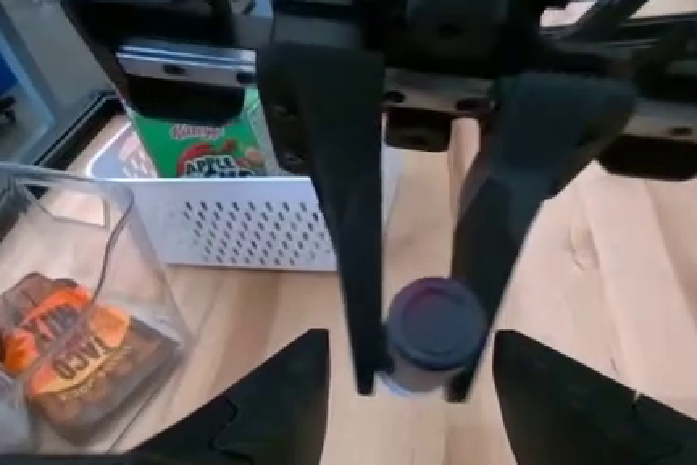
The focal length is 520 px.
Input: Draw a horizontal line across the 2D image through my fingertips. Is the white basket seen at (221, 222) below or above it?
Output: In the 2D image, the white basket seen at (221, 222) is above the fingertips.
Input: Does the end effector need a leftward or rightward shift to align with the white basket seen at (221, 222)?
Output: Hmm, left.
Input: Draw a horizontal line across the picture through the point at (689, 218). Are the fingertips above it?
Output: No.
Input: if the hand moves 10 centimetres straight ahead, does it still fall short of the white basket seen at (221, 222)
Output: yes
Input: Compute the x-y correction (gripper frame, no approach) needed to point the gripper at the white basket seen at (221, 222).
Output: Go 10.4 centimetres left and 3.2 centimetres down.
